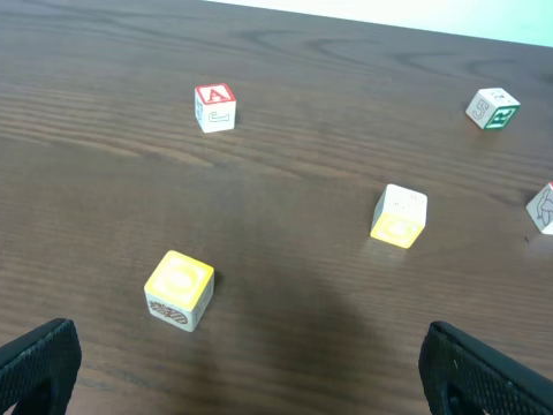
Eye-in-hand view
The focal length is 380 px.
Input: Need depth of the spot at pixel (135, 289) from the camera. [centimetres]
Output: 22.9
Input: How far does the spot at pixel (363, 238) sit from the spot at pixel (235, 322)? [centimetres]
Output: 11.7
Input: Looking at this photo, what's the depth of the spot at pixel (283, 166)? [centimetres]
Output: 32.5
Input: What's the camera's distance to the spot at pixel (363, 238)? [centimetres]
Output: 28.5
Input: Distance of the spot at pixel (188, 103) from the lens? [centimetres]
Output: 36.5
Input: Compare the depth of the spot at pixel (444, 395) and the spot at pixel (83, 355). Which is farther?
Output: spot at pixel (83, 355)
